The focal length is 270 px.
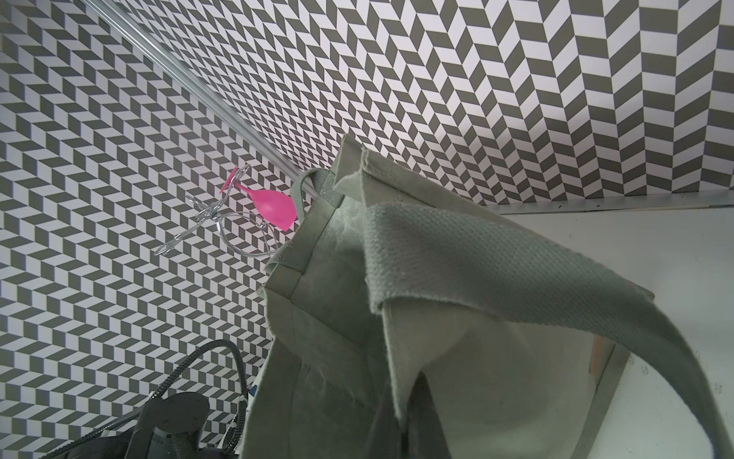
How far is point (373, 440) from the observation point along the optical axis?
0.067 meters

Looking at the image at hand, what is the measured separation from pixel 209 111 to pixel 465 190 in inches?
27.93

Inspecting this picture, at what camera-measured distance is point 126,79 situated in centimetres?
64.3

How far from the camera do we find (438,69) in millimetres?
361

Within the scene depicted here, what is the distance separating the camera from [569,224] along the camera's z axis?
40.1 centimetres

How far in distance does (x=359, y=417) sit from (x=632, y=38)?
1.223 ft

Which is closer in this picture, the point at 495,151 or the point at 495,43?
the point at 495,43

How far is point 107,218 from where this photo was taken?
25.09 inches

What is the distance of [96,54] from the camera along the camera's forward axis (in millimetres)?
613

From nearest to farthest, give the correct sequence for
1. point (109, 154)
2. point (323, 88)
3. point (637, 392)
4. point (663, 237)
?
point (637, 392) < point (663, 237) < point (323, 88) < point (109, 154)

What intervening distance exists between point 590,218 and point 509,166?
13.7 cm

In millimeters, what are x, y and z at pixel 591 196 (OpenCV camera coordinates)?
(346, -48, 395)

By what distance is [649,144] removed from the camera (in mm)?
302

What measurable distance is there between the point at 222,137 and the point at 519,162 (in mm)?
760

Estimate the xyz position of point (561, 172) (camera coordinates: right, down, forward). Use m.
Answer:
(0.295, -0.080, 0.390)

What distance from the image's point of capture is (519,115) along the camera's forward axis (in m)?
0.355

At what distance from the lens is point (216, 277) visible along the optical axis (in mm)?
800

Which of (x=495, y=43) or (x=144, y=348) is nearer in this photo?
(x=495, y=43)

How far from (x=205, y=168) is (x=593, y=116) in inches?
33.52

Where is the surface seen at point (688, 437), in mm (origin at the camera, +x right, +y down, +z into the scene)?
(292, 177, 225)

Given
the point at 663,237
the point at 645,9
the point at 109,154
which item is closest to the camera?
the point at 645,9

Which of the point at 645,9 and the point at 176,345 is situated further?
the point at 176,345

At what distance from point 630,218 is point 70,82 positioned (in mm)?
1045
